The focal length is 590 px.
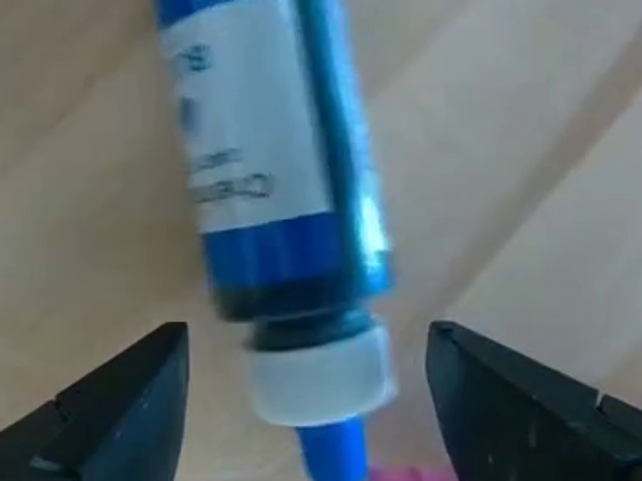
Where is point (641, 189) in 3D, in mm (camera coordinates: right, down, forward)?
(81, -13, 159)

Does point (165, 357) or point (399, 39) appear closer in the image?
point (165, 357)

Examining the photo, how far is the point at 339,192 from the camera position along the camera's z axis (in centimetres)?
10.0

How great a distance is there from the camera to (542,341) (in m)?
0.15

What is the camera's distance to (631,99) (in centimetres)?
15.8

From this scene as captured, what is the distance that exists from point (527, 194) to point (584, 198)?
16 millimetres

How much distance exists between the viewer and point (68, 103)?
0.12 meters

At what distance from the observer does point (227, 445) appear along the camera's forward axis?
128 millimetres

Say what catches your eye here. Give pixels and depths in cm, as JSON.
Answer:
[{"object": "blue bottle", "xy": [266, 145], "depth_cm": 9.8}]

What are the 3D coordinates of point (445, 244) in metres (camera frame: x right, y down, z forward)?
(0.029, 0.001, 0.143)

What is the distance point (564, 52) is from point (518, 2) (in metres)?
0.02

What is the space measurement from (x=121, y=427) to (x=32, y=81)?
0.08 metres

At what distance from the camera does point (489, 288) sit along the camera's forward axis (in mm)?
146

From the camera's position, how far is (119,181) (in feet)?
0.40

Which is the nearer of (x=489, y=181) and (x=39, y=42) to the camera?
(x=39, y=42)

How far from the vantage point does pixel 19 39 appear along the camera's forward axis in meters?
0.12

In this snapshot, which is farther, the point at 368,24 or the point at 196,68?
the point at 368,24
